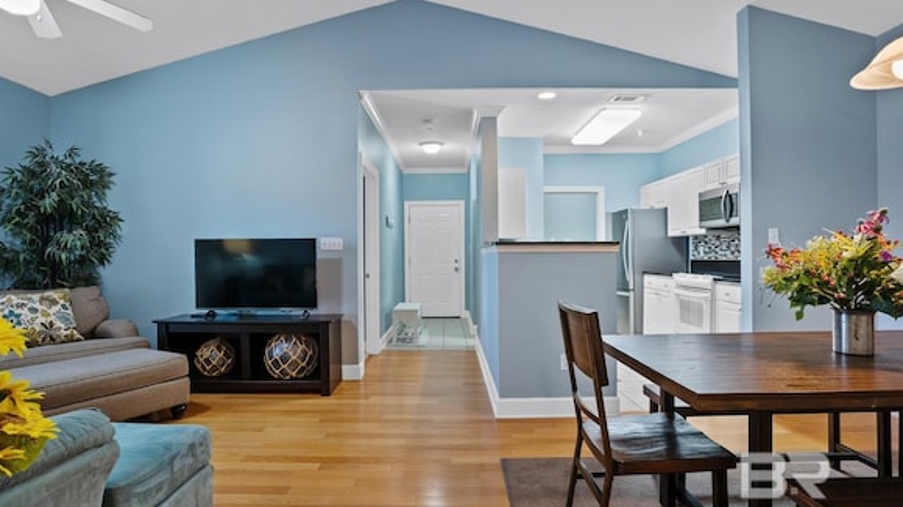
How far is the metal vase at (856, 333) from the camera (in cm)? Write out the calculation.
Edges: (853, 310), (853, 356)
Real span ≈ 16.1 cm
Apparent span = 356 - 310 = 46 px
Focal length ≈ 510 px
Depth = focal length · real span / apparent span = 510 · 16.1 / 46 = 178.5 cm
